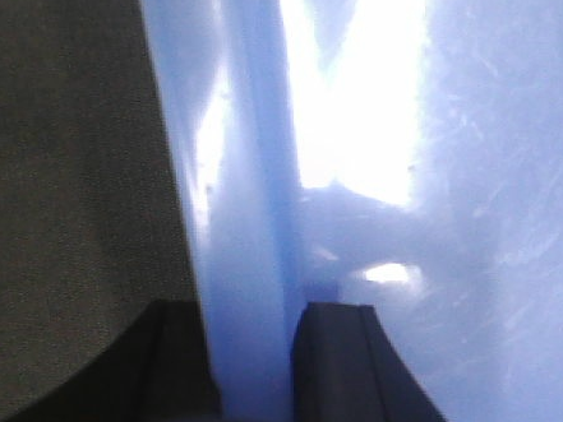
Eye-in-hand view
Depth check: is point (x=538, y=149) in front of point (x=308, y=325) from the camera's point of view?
no
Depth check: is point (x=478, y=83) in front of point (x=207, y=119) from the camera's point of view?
no
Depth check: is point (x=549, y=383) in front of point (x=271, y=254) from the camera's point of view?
no
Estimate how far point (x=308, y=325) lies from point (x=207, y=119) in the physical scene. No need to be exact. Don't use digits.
four centimetres
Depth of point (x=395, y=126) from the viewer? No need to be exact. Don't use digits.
thirteen centimetres
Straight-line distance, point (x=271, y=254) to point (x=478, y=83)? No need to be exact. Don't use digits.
five centimetres
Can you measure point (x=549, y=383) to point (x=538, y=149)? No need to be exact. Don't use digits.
five centimetres
